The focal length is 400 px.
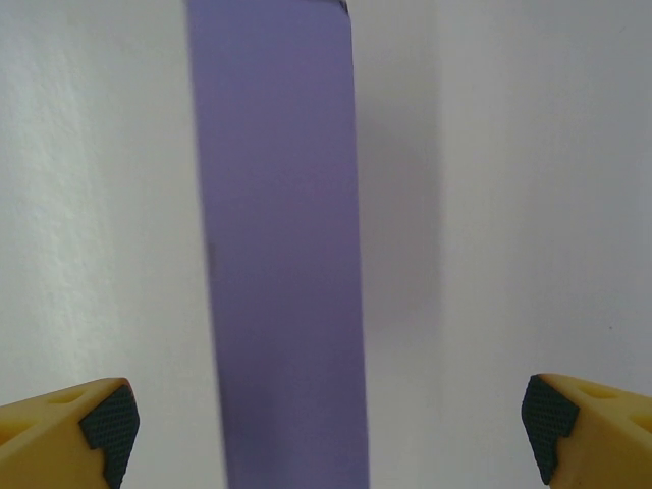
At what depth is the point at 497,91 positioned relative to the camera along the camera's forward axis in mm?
216

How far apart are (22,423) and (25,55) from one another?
17.0cm

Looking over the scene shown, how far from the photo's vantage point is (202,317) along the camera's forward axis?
201 millimetres

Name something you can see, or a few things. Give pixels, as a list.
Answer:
- box (280, 255)

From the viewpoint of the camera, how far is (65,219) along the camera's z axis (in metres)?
0.18

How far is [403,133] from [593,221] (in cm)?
13.1

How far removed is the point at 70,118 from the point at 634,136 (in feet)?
0.99

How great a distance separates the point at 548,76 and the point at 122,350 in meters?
0.27

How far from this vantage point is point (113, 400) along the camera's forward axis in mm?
85

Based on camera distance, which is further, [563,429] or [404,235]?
[404,235]

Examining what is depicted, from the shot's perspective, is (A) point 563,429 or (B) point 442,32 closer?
(A) point 563,429

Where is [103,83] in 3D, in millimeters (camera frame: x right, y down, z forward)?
(-101, -72, 177)

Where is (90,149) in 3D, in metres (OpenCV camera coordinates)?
(-0.109, -0.043, 0.180)

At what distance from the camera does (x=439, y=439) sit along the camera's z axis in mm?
244

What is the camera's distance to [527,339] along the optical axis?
0.24 metres

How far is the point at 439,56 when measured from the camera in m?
0.21

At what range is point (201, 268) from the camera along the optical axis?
198 millimetres
